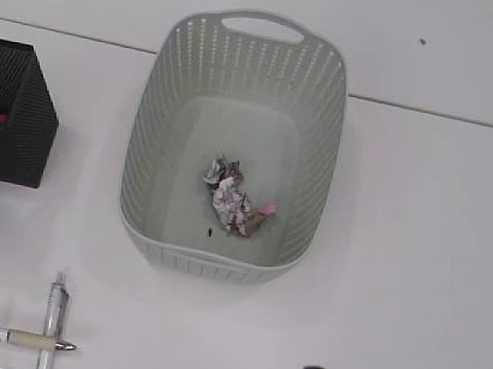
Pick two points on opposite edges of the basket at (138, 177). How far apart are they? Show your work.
Real size ≈ 16.0 cm
Edges: (135, 120), (334, 170)
Size in the image = √((334 - 135)² + (170 - 120)²) = 205 px
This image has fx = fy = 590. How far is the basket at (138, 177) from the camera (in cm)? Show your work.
Distance from the camera = focal length × real size / size in the image = 590 × 16.0 / 205 = 46.0 cm
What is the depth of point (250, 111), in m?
0.561
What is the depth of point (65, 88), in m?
0.572
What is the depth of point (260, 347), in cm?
49.1
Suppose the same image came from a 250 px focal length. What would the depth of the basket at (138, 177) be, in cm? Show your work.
Distance from the camera = focal length × real size / size in the image = 250 × 16.0 / 205 = 19.5 cm
